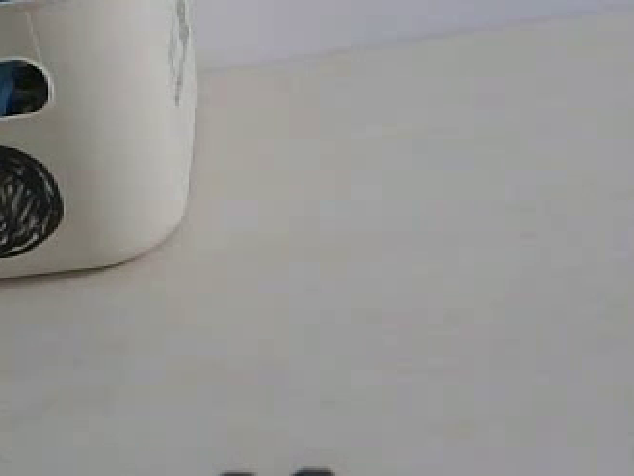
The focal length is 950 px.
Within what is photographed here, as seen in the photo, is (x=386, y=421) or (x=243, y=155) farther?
(x=243, y=155)

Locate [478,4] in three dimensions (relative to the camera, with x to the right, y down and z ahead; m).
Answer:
(0.110, -0.159, 0.663)

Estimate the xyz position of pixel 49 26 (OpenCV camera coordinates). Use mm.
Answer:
(-110, -87, 391)

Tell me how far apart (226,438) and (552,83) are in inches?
13.24

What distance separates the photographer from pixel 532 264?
0.436 metres

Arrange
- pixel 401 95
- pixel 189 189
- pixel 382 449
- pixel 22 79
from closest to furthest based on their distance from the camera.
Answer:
1. pixel 382 449
2. pixel 22 79
3. pixel 189 189
4. pixel 401 95

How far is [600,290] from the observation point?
1.365 ft

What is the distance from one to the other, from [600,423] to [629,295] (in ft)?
0.263

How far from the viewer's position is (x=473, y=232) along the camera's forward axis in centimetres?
46.4

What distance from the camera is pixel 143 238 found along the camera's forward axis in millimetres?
470

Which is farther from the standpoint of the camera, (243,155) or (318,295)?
(243,155)

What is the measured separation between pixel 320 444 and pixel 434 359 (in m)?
0.064

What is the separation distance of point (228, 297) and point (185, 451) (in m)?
0.098

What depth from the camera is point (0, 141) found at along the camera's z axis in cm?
42.0

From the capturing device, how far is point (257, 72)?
0.659m

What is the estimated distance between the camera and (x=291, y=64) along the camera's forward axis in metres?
0.662

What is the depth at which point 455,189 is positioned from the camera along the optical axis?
50.0 centimetres

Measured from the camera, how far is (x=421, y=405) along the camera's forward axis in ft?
1.204

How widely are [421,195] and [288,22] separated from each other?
0.705 ft

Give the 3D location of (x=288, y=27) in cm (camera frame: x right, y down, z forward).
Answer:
(-2.0, -14.4, 65.9)

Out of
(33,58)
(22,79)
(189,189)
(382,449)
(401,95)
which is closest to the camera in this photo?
(382,449)

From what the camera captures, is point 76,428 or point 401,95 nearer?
point 76,428

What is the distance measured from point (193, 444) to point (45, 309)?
5.03 inches
